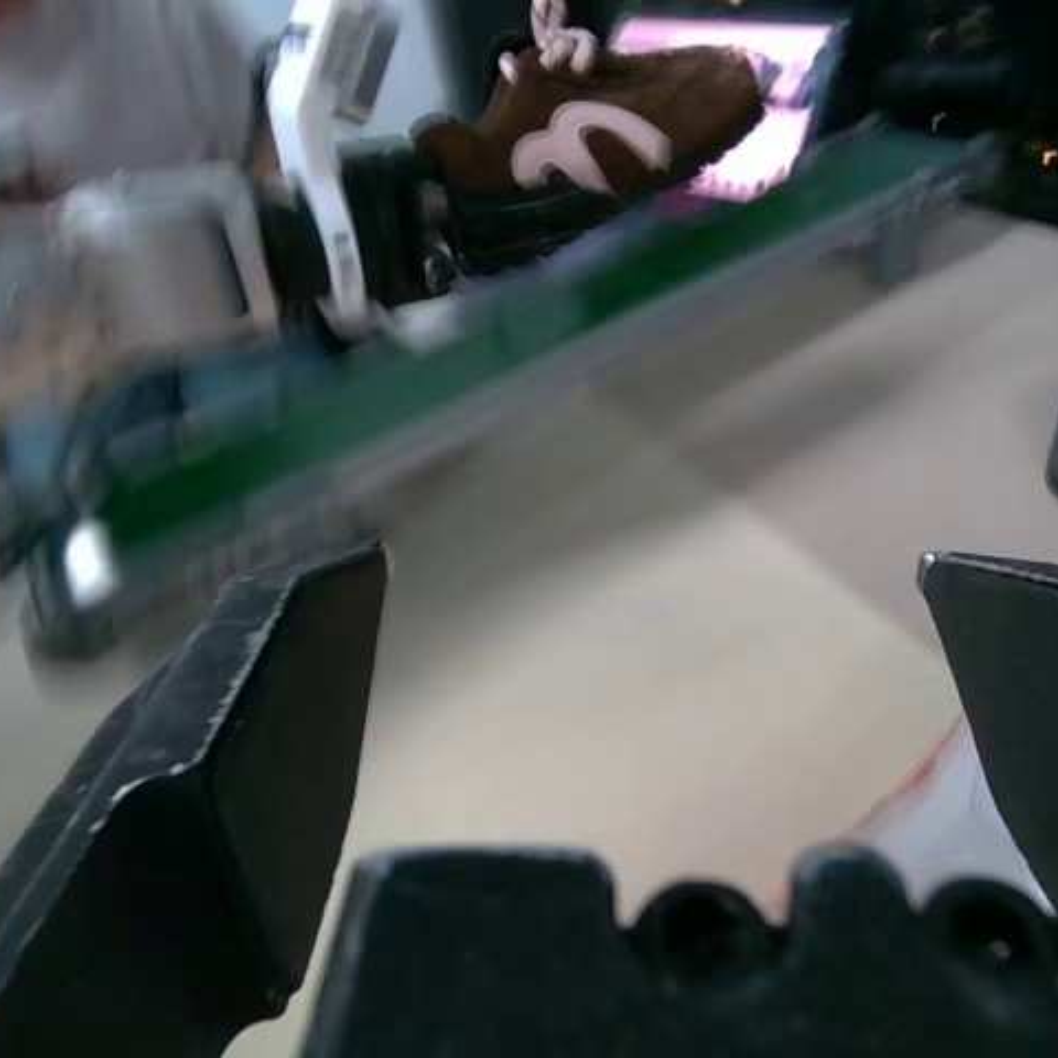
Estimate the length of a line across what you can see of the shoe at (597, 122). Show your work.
True span ≈ 12.2 cm
Endpoints: (437, 122), (757, 122)
Apparent span = 757 - 437 = 320 px
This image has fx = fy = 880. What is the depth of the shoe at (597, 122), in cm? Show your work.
Depth = focal length × true span / apparent span = 880 × 12.2 / 320 = 33.5 cm
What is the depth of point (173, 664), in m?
0.07
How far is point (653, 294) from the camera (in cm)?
45.3
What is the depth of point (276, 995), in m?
0.07
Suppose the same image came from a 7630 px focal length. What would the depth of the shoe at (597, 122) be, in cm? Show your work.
Depth = focal length × true span / apparent span = 7630 × 12.2 / 320 = 290.9 cm
